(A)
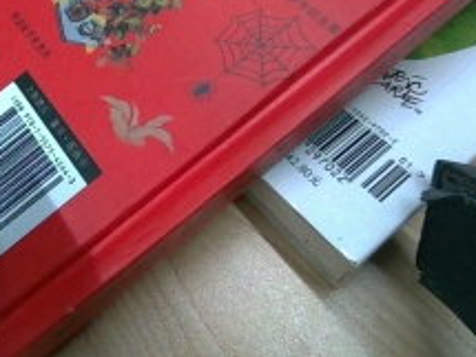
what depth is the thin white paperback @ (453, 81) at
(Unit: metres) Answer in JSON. {"result_m": 0.124}
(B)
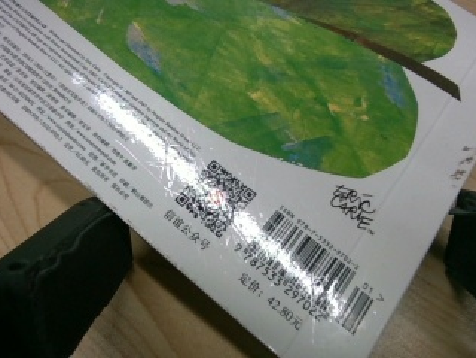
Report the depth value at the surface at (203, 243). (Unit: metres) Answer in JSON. {"result_m": 0.082}
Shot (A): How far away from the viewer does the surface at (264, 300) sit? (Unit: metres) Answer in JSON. {"result_m": 0.113}
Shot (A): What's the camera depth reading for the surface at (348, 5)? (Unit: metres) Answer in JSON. {"result_m": 0.115}
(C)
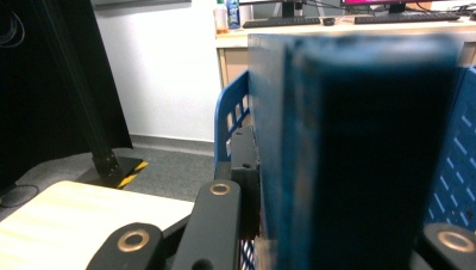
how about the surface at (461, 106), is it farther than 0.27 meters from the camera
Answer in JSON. {"result": false}
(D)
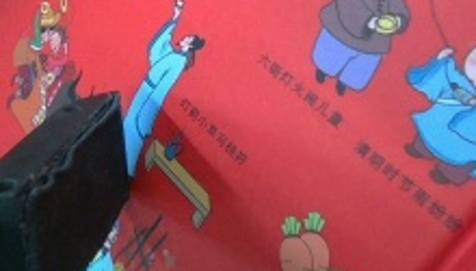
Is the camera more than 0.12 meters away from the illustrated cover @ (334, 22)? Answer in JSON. {"result": false}
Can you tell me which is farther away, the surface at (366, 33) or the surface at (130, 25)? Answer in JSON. {"result": "surface at (130, 25)"}
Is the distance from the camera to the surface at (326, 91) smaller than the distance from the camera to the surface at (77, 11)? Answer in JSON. {"result": true}
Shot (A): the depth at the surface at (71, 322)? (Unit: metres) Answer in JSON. {"result_m": 0.098}
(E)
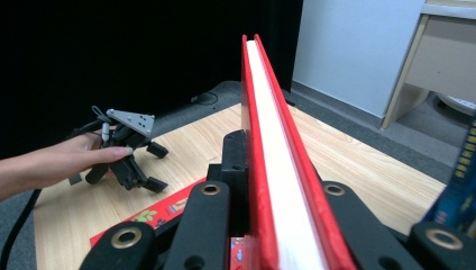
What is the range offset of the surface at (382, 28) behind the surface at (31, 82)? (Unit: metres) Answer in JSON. {"result_m": 0.222}
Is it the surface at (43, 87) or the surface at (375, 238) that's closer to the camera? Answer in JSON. {"result": "surface at (375, 238)"}
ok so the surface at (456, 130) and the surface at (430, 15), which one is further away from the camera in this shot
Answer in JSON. {"result": "surface at (456, 130)"}
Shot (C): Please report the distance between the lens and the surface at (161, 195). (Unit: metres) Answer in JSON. {"result_m": 1.399}
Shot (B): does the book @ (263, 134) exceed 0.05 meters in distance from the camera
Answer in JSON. {"result": true}
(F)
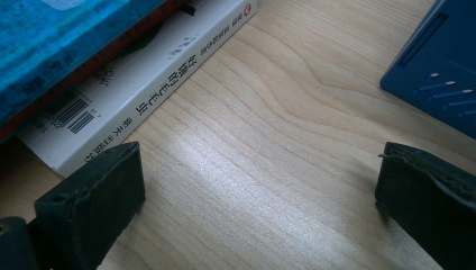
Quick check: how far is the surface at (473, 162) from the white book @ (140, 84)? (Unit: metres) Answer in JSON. {"result_m": 0.147}
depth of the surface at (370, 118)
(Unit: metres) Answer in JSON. {"result_m": 0.114}
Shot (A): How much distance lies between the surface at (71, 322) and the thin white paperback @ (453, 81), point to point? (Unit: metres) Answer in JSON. {"result_m": 0.104}
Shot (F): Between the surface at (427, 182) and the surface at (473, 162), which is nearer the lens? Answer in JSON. {"result": "surface at (427, 182)"}
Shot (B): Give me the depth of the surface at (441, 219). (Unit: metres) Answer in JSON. {"result_m": 0.073}
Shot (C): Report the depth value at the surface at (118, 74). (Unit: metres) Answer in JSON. {"result_m": 1.657}
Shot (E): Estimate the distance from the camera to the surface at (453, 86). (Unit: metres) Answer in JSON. {"result_m": 1.194}
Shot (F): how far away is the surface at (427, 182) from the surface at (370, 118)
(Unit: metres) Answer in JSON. {"result_m": 0.055}
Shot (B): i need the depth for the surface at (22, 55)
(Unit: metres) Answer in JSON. {"result_m": 0.106}
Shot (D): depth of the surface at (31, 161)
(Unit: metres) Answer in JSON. {"result_m": 0.069}
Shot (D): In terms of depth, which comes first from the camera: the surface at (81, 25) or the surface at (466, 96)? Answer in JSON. {"result": "surface at (466, 96)"}
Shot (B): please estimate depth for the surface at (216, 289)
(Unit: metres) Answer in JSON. {"result_m": 0.078}
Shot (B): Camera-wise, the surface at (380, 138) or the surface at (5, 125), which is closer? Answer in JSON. {"result": "surface at (380, 138)"}
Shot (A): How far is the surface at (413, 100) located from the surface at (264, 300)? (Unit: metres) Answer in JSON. {"result_m": 0.059}
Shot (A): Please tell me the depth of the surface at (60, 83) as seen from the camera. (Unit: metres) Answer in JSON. {"result_m": 0.099}
